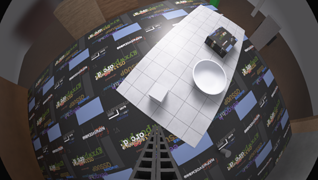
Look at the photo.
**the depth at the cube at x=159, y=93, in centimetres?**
25.5 centimetres from the camera.

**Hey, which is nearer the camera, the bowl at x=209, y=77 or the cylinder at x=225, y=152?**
The cylinder is nearer the lens.

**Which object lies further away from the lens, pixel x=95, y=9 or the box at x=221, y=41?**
Pixel x=95, y=9 is the more distant one.

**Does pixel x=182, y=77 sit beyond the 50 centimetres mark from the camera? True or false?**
False.

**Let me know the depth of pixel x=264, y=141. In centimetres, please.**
About 22.8 centimetres.

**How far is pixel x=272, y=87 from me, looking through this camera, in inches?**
Depth: 11.2 inches.

